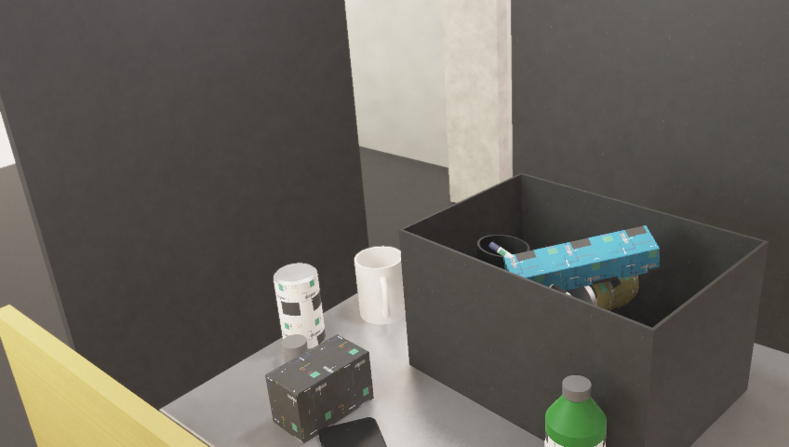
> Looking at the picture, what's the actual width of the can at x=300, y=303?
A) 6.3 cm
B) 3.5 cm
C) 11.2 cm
A
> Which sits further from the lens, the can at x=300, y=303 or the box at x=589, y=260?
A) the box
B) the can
B
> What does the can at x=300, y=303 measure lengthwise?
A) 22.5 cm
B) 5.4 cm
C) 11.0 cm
C
